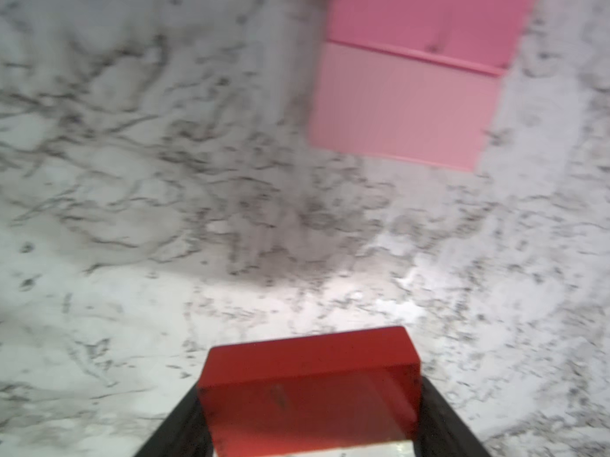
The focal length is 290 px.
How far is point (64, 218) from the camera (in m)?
0.113
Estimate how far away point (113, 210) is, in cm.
11.3
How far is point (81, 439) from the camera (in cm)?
15.4
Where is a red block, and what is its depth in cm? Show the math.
Location: (291, 396)
Opposite edges: (202, 405), (420, 381)
Size in the image = sqrt((420 - 202)^2 + (405 - 381)^2) = 219 px
Physical size ≈ 5.7 cm
Depth = focal length * physical size / size in the image = 290 * 5.7 / 219 = 7.5 cm
